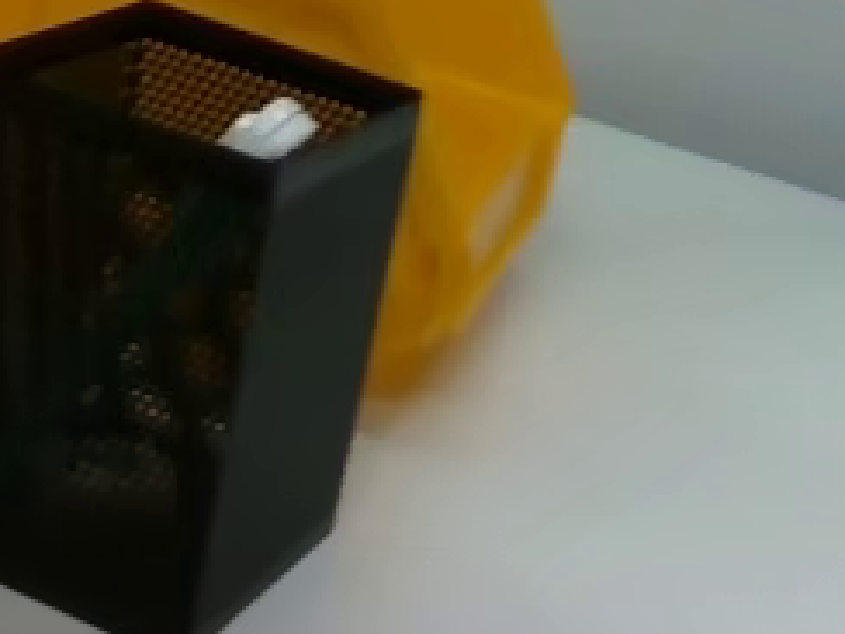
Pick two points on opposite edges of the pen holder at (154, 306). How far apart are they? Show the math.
Physical size ≈ 13.1 cm
Edge pixels: (82, 619), (207, 22)
Apparent size = √((207 − 82)² + (619 − 22)²) = 610 px
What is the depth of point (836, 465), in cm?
58.1
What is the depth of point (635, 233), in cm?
72.4
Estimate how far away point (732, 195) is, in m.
0.788
